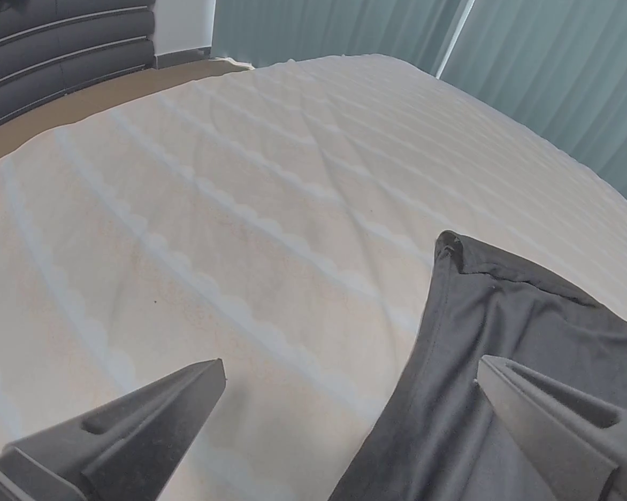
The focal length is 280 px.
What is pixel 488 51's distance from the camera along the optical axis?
3.197 feet

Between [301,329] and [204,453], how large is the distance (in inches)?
3.85

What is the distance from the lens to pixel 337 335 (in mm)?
191

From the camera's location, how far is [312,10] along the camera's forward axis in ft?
4.145

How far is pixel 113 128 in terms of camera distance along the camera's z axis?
28.8cm

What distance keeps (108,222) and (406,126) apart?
19.10 inches

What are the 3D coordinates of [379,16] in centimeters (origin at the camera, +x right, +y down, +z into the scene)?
(31.3, -122.0, 112.2)

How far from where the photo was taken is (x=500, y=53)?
950 millimetres

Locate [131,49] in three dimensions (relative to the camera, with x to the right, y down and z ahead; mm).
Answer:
(-1103, -1131, 1232)

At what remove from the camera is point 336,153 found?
0.348 meters

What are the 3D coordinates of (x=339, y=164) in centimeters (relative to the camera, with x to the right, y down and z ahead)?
(3.2, -10.7, 33.2)

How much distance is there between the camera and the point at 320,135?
14.68 inches

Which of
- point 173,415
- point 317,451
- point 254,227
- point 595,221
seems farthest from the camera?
point 595,221

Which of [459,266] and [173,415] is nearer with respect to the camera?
[173,415]

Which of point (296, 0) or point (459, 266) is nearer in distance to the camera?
point (459, 266)

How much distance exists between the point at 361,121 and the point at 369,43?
1.227 m

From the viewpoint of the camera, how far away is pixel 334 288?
0.215 metres

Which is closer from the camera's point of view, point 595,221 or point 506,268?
point 506,268

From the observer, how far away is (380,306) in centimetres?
21.2

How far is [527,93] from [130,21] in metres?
2.171

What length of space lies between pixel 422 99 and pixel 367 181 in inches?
20.36

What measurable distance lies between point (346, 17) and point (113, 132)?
1520mm

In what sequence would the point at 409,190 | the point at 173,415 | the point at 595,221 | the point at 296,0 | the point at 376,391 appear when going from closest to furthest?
the point at 173,415
the point at 376,391
the point at 409,190
the point at 595,221
the point at 296,0
